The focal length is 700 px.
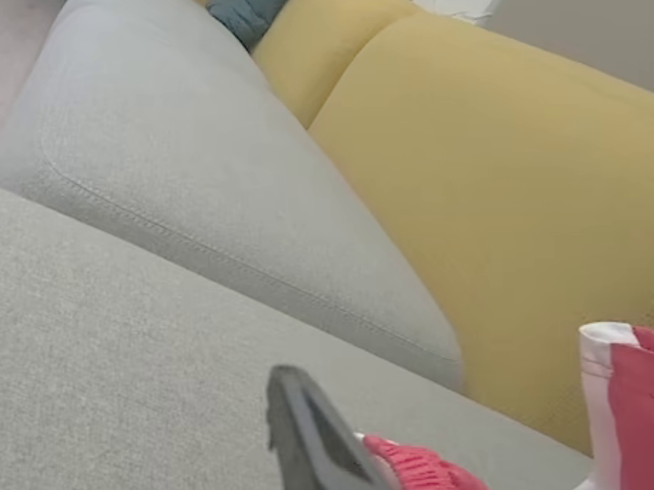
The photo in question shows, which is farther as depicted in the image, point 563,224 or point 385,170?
point 385,170

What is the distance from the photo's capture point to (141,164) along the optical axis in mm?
683

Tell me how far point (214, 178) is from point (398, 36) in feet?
3.140

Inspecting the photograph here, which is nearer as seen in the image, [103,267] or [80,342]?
[80,342]

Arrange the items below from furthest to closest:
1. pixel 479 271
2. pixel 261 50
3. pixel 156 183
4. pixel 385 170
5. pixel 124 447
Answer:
1. pixel 261 50
2. pixel 385 170
3. pixel 479 271
4. pixel 156 183
5. pixel 124 447

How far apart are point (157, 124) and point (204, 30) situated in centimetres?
125.2

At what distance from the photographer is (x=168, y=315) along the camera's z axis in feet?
1.279

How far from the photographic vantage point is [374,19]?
1802mm

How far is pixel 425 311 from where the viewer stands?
849 mm

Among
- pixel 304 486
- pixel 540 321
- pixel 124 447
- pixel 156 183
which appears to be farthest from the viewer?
pixel 540 321

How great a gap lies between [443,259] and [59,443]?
0.846 m

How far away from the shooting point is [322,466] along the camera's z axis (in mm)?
84

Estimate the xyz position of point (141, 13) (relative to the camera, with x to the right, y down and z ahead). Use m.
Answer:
(-0.414, -0.528, 1.598)

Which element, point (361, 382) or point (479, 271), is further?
point (479, 271)

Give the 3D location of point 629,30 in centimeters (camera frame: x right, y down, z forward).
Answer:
(53.8, -38.9, 153.0)

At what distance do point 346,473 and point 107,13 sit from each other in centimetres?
147.9

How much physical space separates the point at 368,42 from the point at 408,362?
3.755 feet

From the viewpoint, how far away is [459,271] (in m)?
1.006

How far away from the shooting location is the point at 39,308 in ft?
1.042

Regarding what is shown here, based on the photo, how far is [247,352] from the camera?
0.409 metres

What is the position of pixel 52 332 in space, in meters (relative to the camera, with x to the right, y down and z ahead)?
(-0.125, 0.039, 0.304)

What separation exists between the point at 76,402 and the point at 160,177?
439 millimetres

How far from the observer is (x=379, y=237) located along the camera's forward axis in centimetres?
102.2
